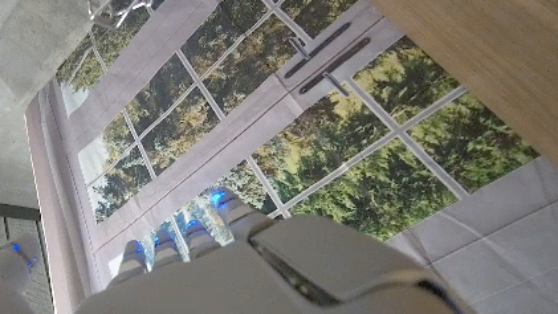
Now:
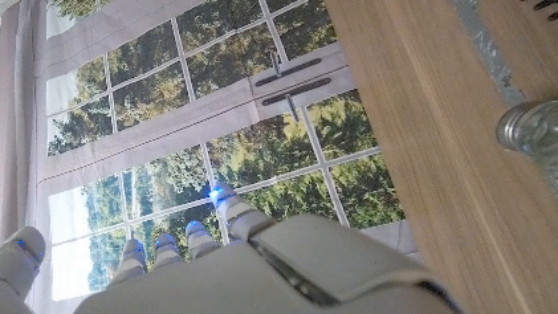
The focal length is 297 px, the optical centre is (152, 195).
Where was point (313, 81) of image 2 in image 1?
[349, 48]
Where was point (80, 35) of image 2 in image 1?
[96, 101]
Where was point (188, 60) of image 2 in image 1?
[206, 81]
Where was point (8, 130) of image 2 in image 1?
[55, 210]
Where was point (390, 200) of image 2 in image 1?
[507, 141]
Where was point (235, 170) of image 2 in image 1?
[294, 172]
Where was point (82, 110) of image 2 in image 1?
[117, 168]
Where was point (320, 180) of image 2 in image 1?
[401, 149]
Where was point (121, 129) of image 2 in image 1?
[159, 172]
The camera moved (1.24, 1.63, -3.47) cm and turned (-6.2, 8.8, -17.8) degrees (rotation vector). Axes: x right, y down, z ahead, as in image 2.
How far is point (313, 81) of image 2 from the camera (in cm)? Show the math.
Same point in image 1: (349, 48)
Lens distortion: small, but non-square pixels can throw off triangulation
Estimated depth: about 57.3 cm
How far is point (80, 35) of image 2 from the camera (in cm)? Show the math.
Same point in image 1: (96, 101)
Lens distortion: small, but non-square pixels can throw off triangulation
Estimated depth: about 85.0 cm
